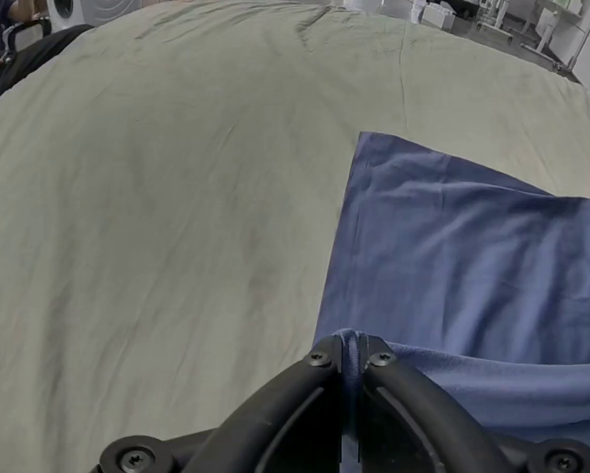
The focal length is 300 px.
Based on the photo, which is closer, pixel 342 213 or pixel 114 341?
pixel 114 341

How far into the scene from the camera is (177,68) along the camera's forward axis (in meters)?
0.428

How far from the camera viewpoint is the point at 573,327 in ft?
0.605

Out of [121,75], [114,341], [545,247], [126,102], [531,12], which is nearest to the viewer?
[114,341]

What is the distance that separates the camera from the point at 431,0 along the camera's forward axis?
258.5 cm

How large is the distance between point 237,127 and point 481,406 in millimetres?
342

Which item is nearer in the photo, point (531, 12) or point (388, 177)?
point (388, 177)

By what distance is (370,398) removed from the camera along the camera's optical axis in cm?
8.3

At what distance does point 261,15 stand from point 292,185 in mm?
596

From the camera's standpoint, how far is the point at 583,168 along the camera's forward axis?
12.68 inches

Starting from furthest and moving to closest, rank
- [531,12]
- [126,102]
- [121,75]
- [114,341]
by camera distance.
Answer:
[531,12], [121,75], [126,102], [114,341]

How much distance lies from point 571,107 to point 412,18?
9.068 feet

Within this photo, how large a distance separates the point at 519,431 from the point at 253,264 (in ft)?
0.710

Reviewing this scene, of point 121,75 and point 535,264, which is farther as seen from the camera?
point 121,75

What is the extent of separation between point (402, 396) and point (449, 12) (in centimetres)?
324.6

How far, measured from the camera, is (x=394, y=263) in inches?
9.21

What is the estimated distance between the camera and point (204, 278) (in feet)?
0.749

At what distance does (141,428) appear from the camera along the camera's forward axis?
165 mm

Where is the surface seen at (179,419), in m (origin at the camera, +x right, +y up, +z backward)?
(-0.081, -0.121, -0.171)

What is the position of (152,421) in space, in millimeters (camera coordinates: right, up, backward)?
(-101, -125, -168)

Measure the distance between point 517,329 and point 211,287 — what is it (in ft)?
0.811

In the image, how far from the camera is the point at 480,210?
0.862ft

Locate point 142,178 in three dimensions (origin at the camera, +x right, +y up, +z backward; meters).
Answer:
(-0.162, 0.056, -0.288)
